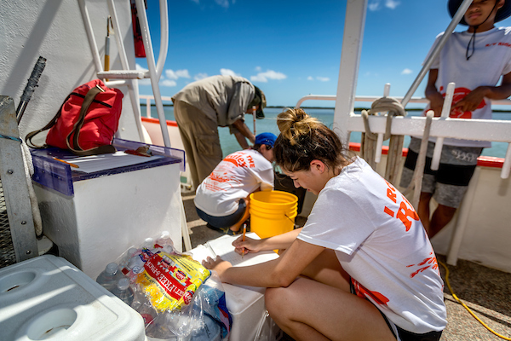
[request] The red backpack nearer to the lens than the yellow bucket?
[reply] Yes.
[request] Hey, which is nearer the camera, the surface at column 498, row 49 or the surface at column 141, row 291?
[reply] The surface at column 141, row 291.
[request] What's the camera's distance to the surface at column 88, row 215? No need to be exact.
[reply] 1.1 m.
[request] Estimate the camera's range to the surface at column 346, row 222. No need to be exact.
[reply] 1.0 m.
